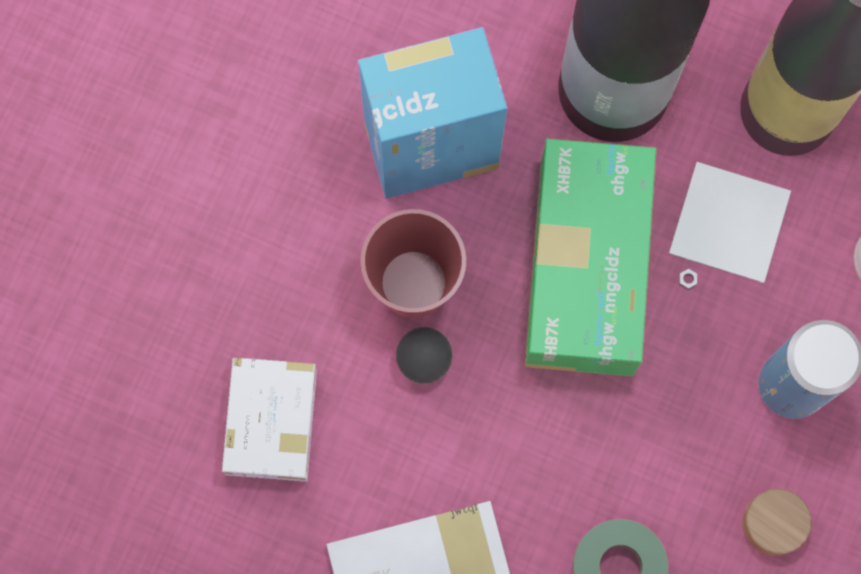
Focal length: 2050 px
- Say the depth of the cylinder @ <777, 522>. (Unit: feet) No need to be exact.
- 5 feet.
- Find the distance between the nut @ <691, 274> and the camera. (Unit: feet) No need to be exact.
- 5 feet.
- What depth would a depth sensor at the camera report for the spot at pixel <492, 147>, in feet? No need to be exact.
- 5 feet.
- Depth estimate for the box @ <433, 112>, please. (Unit: feet) No need to be exact.
- 5 feet.
